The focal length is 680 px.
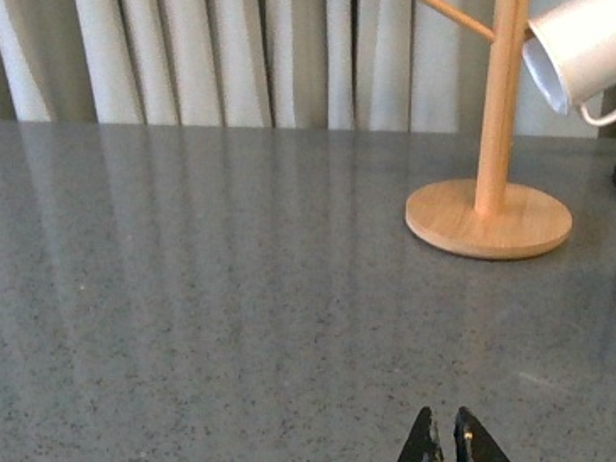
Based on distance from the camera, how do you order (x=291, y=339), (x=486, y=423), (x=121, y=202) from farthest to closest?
(x=121, y=202), (x=291, y=339), (x=486, y=423)

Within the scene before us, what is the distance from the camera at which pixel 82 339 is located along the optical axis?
0.39 metres

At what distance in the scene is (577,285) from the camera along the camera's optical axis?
0.44 meters

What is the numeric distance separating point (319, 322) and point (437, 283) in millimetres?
91

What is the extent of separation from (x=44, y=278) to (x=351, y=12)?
1.317 feet

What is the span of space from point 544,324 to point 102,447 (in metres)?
0.25

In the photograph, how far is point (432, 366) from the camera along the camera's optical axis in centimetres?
35.9

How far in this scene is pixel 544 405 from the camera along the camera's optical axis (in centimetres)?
32.7

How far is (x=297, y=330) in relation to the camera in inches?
15.52

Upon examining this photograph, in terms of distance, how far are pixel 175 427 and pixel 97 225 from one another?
0.812 feet

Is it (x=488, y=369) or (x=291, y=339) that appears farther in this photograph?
(x=291, y=339)

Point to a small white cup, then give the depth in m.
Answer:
(589, 48), 0.431 m

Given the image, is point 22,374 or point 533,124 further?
point 533,124

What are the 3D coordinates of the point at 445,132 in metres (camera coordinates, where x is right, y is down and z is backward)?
(0.151, -0.106, -0.733)

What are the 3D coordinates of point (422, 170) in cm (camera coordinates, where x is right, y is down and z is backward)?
(10.9, -5.7, -64.0)

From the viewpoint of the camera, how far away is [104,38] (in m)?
0.72

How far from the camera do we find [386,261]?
18.49 inches

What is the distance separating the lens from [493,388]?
0.34 meters
